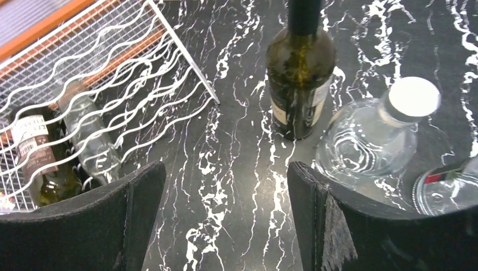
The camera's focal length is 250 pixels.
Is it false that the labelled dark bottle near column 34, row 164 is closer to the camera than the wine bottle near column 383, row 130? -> yes
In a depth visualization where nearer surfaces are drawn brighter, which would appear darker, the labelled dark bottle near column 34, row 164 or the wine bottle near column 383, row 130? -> the labelled dark bottle
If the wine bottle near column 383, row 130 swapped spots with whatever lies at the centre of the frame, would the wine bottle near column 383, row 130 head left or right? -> left
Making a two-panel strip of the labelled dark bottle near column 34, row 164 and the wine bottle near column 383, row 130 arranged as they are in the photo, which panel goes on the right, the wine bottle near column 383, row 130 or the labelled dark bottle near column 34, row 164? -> the wine bottle
